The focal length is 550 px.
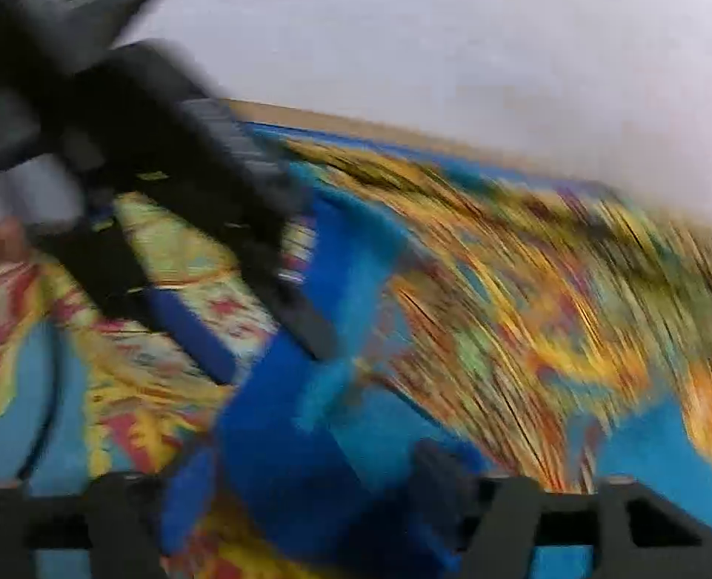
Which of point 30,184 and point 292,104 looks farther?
point 292,104

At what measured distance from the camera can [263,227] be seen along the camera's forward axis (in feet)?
0.653

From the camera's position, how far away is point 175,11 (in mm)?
794

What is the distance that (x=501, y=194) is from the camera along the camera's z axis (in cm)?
65.5

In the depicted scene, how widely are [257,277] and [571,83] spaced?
813mm

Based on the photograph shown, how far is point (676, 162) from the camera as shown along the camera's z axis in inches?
34.77

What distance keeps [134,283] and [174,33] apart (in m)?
0.735

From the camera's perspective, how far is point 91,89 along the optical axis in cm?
17.9

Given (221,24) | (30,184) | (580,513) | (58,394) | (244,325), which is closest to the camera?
(580,513)

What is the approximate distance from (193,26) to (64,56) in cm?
73.7

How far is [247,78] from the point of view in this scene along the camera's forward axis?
0.854 metres

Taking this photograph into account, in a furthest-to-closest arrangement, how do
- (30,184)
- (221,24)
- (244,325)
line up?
(221,24)
(244,325)
(30,184)

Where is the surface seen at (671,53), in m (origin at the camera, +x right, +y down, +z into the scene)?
(0.549, -0.425, 0.782)

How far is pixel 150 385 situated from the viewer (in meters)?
0.325

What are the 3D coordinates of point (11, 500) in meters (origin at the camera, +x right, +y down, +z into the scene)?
(-0.060, 0.035, 0.077)

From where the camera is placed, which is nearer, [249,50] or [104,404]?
[104,404]

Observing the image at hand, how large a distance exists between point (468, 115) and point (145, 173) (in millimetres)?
765

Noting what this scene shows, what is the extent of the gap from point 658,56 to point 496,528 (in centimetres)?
97.9

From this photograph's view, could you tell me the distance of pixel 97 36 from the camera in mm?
189

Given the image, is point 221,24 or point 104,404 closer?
point 104,404

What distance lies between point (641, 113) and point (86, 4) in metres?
0.917

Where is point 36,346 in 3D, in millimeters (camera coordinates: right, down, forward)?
(-220, 34, 334)

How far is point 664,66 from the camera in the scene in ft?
2.609
